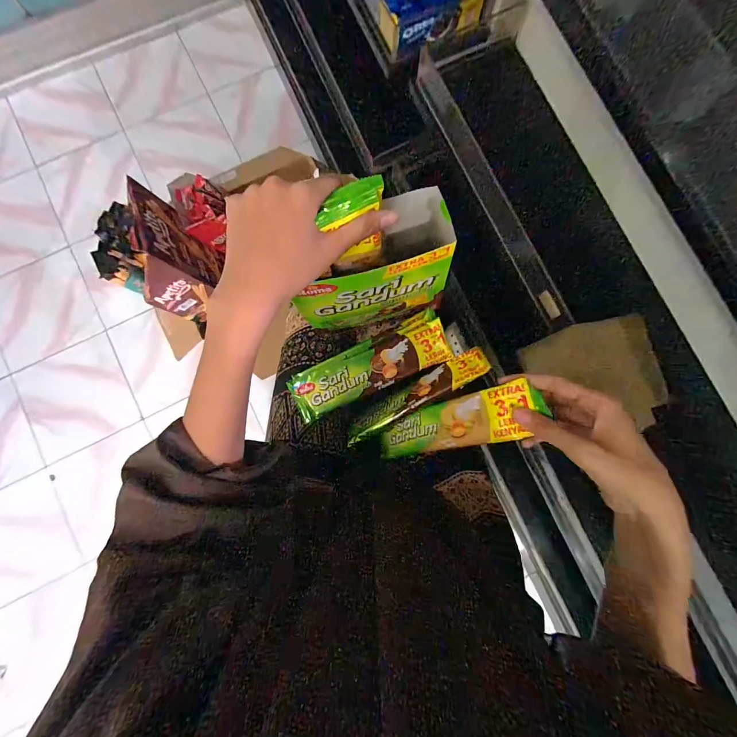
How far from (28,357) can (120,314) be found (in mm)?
265

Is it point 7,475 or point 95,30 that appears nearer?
point 7,475

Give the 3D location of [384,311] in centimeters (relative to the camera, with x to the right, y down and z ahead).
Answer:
(1.9, -6.8, 39.1)

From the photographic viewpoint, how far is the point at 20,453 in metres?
0.92

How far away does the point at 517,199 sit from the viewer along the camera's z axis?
563 mm

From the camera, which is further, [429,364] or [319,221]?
[429,364]

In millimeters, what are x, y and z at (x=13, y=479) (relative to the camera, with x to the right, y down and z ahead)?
(-982, 307, 912)

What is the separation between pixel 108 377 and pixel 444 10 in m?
1.15

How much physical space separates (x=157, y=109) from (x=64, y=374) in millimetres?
894

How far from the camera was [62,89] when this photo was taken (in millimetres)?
1055

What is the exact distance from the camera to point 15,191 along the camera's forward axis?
3.356 ft

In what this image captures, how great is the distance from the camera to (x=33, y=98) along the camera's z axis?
1.04m

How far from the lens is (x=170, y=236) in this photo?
0.54 m

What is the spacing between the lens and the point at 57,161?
1.04 metres

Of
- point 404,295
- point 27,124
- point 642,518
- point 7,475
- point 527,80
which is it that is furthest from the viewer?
point 27,124

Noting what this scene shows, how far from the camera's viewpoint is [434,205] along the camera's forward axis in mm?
306

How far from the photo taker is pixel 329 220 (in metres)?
0.26

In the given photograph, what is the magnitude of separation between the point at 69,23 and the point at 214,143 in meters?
0.59

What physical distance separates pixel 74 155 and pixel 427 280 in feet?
4.50

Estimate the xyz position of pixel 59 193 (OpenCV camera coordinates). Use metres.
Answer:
(-0.957, -0.543, 1.020)

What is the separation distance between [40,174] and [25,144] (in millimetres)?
116

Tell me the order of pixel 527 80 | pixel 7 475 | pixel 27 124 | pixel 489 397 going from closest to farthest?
pixel 489 397 → pixel 527 80 → pixel 7 475 → pixel 27 124
